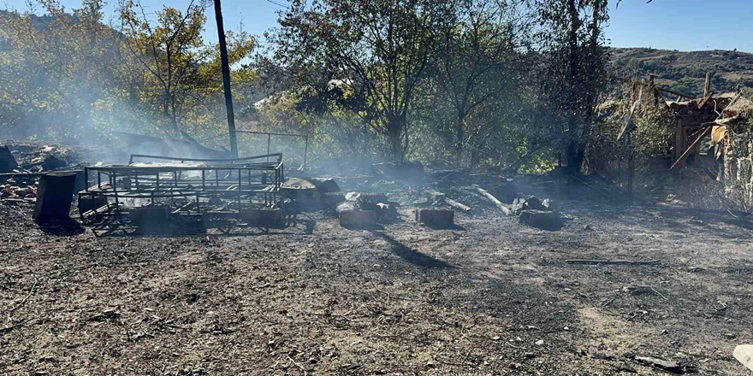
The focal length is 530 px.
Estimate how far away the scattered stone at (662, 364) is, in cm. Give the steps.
Endpoints: (634, 358), (685, 370)
Real size ≈ 38.8 cm
Size in the image = sqrt((685 - 634)^2 + (370 - 358)^2) = 52 px
Depth = focal length * real size / size in the image = 530 * 38.8 / 52 = 395.5 cm
